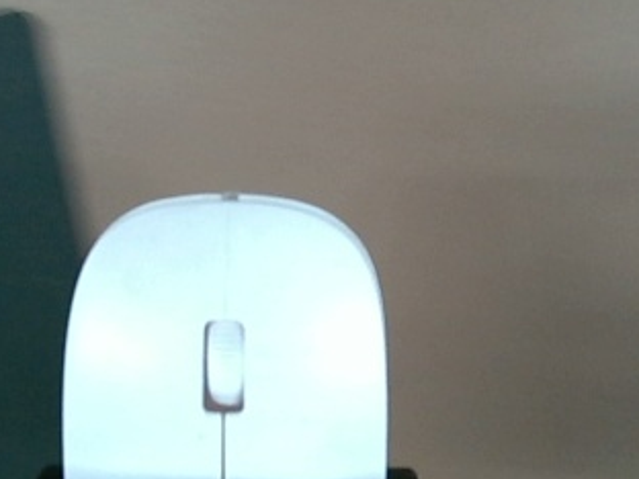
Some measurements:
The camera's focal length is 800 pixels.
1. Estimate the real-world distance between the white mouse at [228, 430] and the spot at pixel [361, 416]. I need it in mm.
24
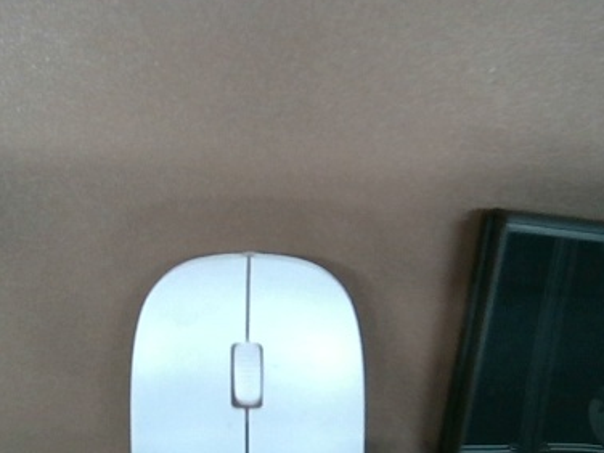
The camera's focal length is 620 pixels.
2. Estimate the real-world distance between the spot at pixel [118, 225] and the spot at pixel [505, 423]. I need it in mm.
110
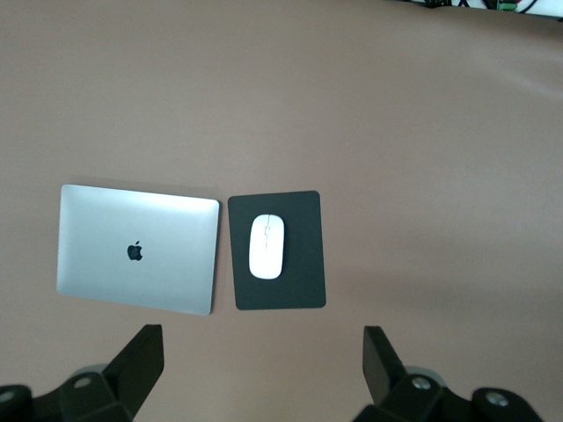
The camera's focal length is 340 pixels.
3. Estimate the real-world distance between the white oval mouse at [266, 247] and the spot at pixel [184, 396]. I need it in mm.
333
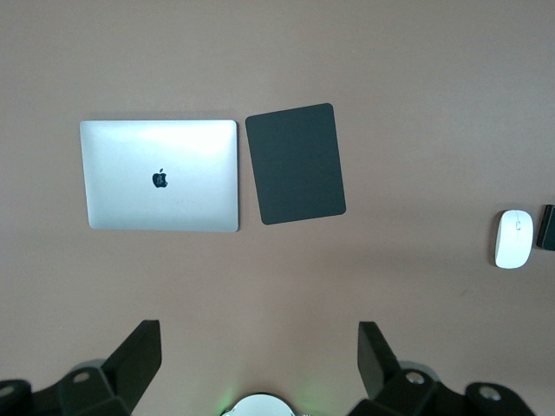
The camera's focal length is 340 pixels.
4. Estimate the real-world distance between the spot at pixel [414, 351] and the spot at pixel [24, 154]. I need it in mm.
880
